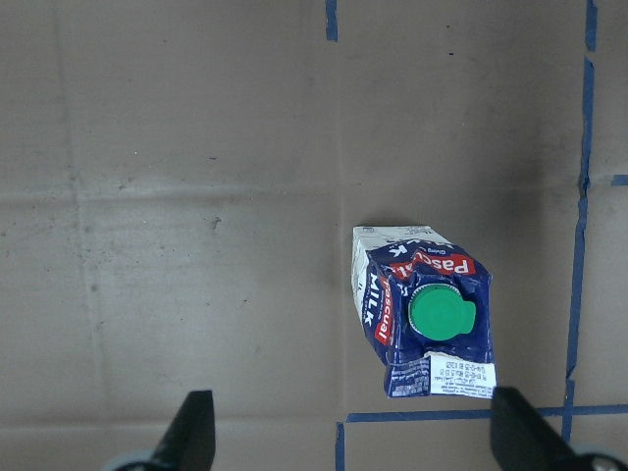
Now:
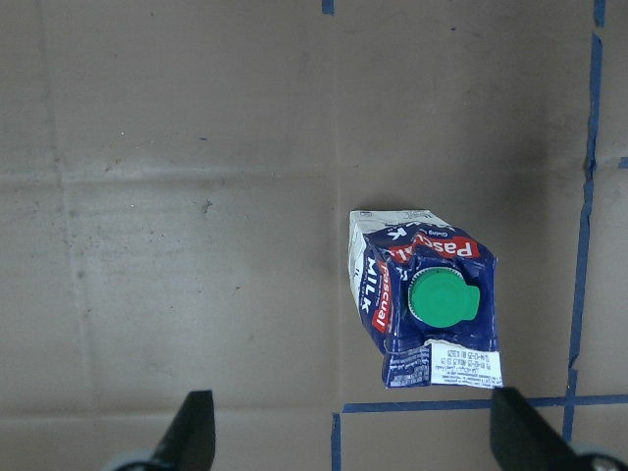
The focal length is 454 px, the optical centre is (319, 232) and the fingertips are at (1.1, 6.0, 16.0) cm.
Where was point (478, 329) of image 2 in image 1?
[474, 342]
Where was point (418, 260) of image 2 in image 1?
[418, 277]
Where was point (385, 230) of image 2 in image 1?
[386, 246]
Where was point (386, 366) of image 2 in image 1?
[387, 377]
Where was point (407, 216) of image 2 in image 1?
[408, 232]
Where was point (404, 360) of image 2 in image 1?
[405, 371]
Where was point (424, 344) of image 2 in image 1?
[424, 356]
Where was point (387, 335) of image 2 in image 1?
[388, 347]
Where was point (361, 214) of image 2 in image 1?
[364, 230]
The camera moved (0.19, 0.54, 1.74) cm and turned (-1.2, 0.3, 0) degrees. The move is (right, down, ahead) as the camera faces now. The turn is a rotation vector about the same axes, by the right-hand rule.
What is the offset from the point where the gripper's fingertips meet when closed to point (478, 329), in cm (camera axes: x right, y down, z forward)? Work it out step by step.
Match in image 1: (474, 342)
Lens distortion: small
Without the rotation = (474, 342) rotated by (1.2, -0.3, 0) degrees = (471, 332)
Parallax in x = 471 - 478 = -7 px, too small to triangulate
Depth ~ 24.8 cm
Right of the camera = (x - centre x) * depth / focal length = (478 - 319) * 24.8 / 454 = 8.7 cm
Down from the camera = (y - centre y) * depth / focal length = (329 - 232) * 24.8 / 454 = 5.3 cm
Offset = (right, down, depth) - fingertips = (8.7, 5.3, 24.8) - (1.1, 6.0, 16.0) = (7.6, -0.7, 8.8) cm
Is that point where the fingertips would close? no
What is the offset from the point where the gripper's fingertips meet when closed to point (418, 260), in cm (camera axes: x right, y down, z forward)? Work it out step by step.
Match in image 1: (418, 277)
Lens distortion: small
Without the rotation = (418, 277) rotated by (1.2, -0.3, 0) degrees = (415, 267)
Parallax in y = 267 - 260 = 7 px, too small to triangulate
Depth ~ 25.0 cm
Right of the camera = (x - centre x) * depth / focal length = (418 - 319) * 25.0 / 454 = 5.5 cm
Down from the camera = (y - centre y) * depth / focal length = (260 - 232) * 25.0 / 454 = 1.5 cm
Offset = (right, down, depth) - fingertips = (5.5, 1.5, 25.0) - (1.1, 6.0, 16.0) = (4.4, -4.5, 9.0) cm
Is that point where the fingertips would close? no
